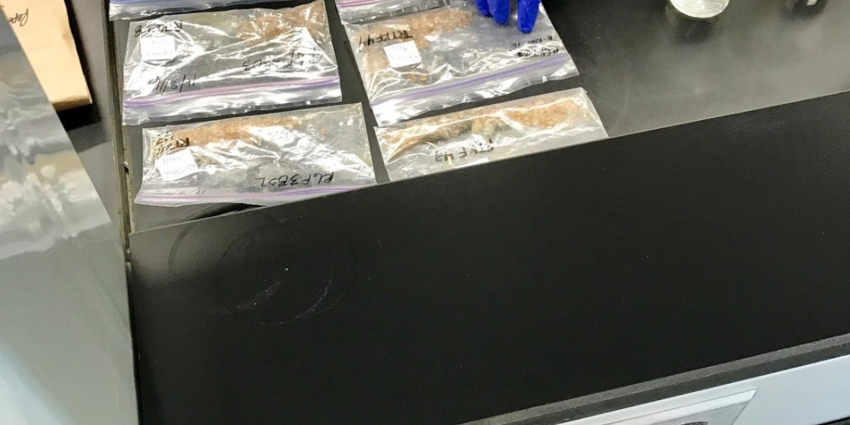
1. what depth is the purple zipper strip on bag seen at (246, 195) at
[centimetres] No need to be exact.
71
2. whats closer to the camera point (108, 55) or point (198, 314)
point (198, 314)
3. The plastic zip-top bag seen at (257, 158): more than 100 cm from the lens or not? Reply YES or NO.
NO
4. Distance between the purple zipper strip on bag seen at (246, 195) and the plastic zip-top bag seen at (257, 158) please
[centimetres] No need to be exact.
4
